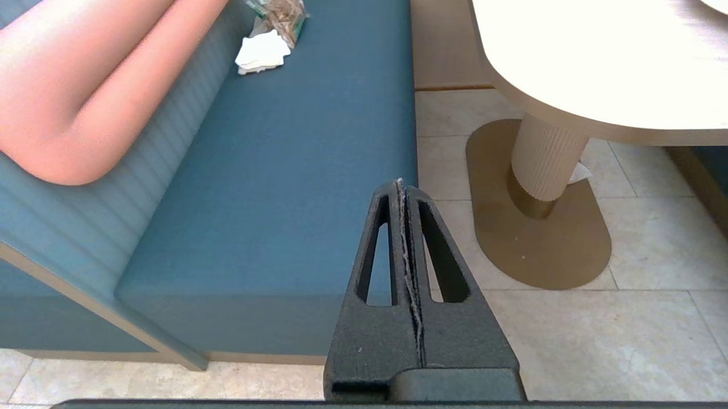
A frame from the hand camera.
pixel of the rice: Rice not found
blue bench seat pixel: (296, 171)
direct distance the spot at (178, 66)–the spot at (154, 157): 0.177 metres
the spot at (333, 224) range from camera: 0.617 metres
